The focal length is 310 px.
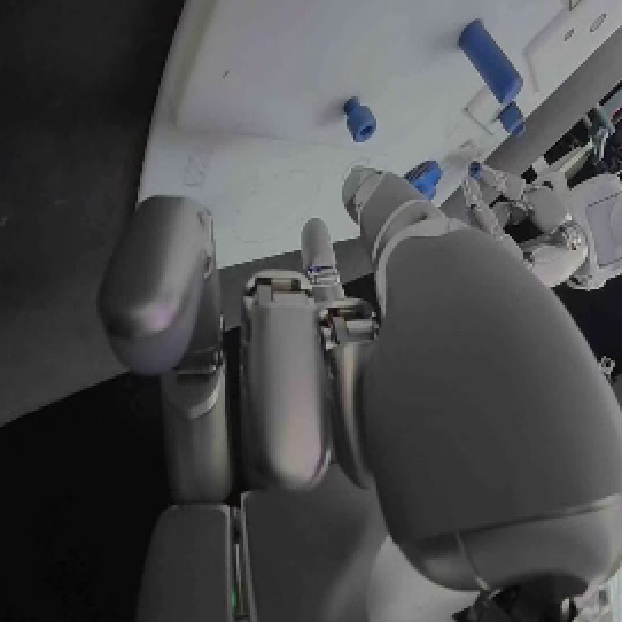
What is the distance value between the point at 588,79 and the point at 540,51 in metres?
0.29

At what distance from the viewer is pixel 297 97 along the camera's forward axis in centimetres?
11.3

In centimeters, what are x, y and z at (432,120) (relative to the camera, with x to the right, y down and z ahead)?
(8.7, -11.6, 20.1)

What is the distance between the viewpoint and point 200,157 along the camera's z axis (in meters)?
0.13

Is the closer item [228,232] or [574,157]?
[228,232]

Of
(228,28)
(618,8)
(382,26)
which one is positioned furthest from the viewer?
(618,8)

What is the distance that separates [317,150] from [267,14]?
95 mm

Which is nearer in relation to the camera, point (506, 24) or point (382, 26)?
point (382, 26)

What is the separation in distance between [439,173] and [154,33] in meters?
0.26

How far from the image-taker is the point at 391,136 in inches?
6.66

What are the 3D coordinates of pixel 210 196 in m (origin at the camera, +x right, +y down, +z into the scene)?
(-0.055, -0.046, 0.157)

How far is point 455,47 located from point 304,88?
0.279 feet

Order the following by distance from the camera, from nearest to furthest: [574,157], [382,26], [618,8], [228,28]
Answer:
[228,28] < [382,26] < [618,8] < [574,157]

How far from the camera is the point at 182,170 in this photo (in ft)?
0.44

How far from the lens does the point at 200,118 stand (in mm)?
100

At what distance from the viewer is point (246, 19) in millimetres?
76

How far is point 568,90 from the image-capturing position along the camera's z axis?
0.928 ft

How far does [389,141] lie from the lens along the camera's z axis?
17.4cm

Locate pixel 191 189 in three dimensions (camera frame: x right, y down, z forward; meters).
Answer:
(-0.061, -0.046, 0.146)

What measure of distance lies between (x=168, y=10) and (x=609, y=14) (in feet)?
1.17

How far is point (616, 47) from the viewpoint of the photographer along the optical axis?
0.715ft

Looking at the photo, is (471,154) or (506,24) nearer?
(506,24)

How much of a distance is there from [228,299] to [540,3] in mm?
317
